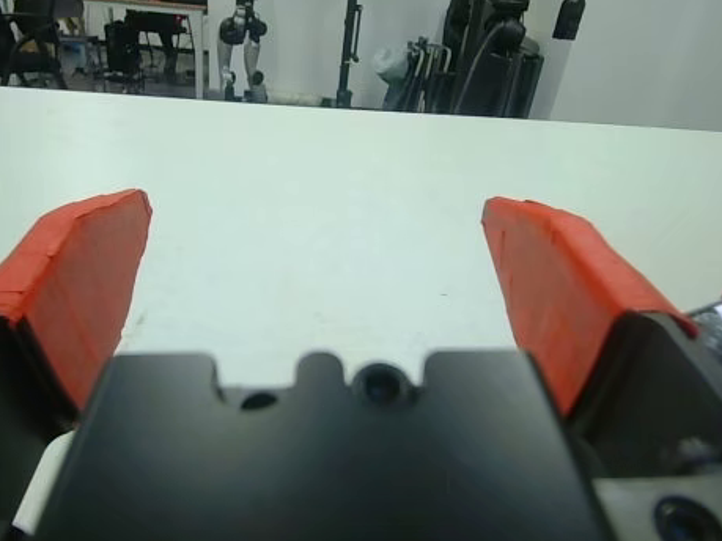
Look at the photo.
Camera distance of the spot at pixel [299, 272]? Use a full sentence.
The spot at pixel [299, 272] is at a depth of 24.7 centimeters.
The spot at pixel [713, 52]: how much farther than the spot at pixel [699, 260]? Use a full sentence.
Behind the spot at pixel [699, 260], at a greater camera distance, sits the spot at pixel [713, 52], by 198.5 centimeters.
Work out how far the spot at pixel [714, 21] is from the camera's viewpoint. Use a full sentence.
From the viewpoint of this photo, the spot at pixel [714, 21] is 224.0 centimeters away.
How far off is the spot at pixel [442, 131] from whoever took this picture? Use a full sentence.
Along the camera's viewing axis, the spot at pixel [442, 131] is 51.7 centimeters out.
What's the camera depth reading for the spot at pixel [461, 298]? Use a full sentence.
The spot at pixel [461, 298] is at a depth of 25.1 centimeters.
